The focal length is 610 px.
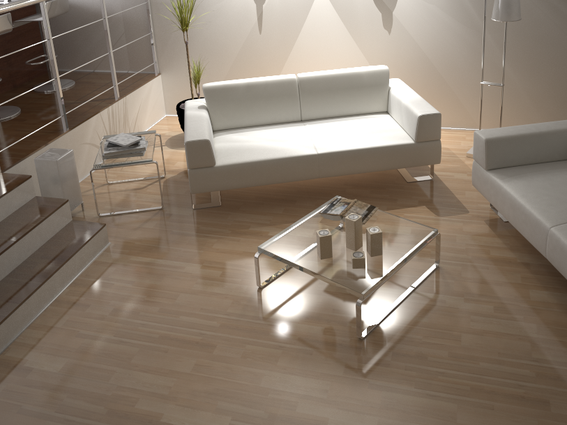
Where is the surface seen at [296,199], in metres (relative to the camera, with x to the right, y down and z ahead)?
(0.09, -0.10, 4.43)

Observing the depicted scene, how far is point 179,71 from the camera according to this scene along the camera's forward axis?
5.87 meters

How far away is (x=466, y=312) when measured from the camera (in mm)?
3264

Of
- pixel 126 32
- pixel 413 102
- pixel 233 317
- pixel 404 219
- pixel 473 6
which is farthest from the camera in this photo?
pixel 126 32

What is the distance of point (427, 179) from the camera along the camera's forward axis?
4.56 m

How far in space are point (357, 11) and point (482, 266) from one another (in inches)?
101

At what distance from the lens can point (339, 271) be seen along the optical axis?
320cm

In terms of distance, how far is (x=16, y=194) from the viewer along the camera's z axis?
152 inches

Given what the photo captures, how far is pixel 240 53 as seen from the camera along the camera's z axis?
5.60m

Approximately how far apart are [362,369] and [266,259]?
103 centimetres

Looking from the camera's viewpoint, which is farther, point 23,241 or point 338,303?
point 23,241

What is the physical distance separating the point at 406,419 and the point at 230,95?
8.72 ft

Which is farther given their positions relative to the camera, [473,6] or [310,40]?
[310,40]

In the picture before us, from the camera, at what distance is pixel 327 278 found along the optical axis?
3161 mm

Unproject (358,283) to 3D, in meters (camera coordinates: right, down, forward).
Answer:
(0.37, 0.34, 3.11)

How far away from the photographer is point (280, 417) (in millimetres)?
2768

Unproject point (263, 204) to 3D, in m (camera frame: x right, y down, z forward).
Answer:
(-0.14, -0.06, 4.40)

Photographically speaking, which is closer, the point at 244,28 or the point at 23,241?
the point at 23,241

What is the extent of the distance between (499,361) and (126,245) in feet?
7.53

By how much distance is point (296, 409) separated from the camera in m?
2.80

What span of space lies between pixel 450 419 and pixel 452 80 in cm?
324

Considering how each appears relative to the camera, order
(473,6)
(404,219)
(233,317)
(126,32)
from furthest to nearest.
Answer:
1. (126,32)
2. (473,6)
3. (404,219)
4. (233,317)

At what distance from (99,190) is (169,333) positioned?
1.86 metres
